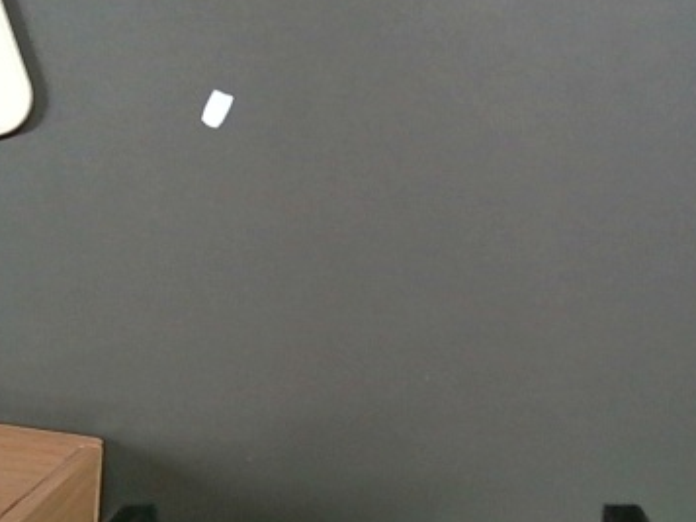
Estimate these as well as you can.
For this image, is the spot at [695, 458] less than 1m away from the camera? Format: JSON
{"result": true}
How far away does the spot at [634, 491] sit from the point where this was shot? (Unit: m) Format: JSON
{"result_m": 0.639}
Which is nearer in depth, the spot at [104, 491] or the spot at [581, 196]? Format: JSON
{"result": "spot at [581, 196]"}
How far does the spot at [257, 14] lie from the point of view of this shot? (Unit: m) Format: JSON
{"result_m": 0.604}
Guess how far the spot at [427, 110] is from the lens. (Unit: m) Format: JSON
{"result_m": 0.602}
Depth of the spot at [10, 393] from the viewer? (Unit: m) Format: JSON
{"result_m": 0.681}
